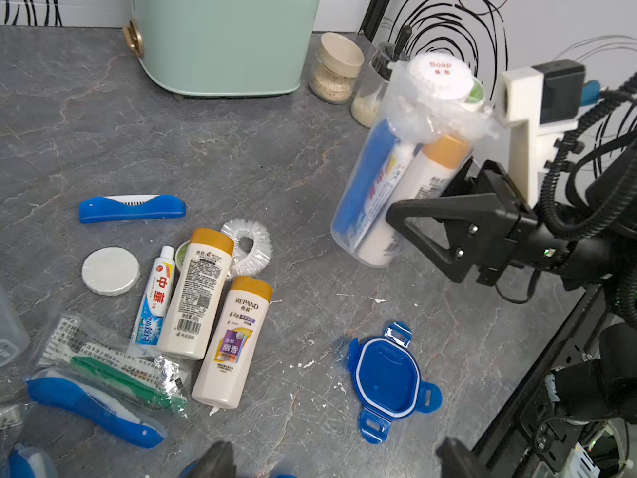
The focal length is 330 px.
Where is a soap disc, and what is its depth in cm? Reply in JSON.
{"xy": [444, 74], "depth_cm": 22.1}
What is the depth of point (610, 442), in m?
0.439
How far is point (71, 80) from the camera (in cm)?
40.5
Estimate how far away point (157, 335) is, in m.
0.297
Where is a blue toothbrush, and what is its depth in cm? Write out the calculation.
Position in the image: (93, 408)
Opposite edges: (29, 378), (164, 437)
Size in the image = √((164 − 29)² + (437 − 378)²) = 147 px
Real size ≈ 10.8 cm
Distance = focal length × real size / size in the image = 330 × 10.8 / 147 = 24.2 cm
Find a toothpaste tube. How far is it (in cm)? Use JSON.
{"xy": [156, 301], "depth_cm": 30.7}
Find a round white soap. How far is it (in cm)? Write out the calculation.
Position in the image: (110, 271)
Opposite edges: (110, 247), (110, 296)
Size in the image = 296 − 247 = 49 px
Real size ≈ 4.7 cm
Distance = focal length × real size / size in the image = 330 × 4.7 / 49 = 31.7 cm
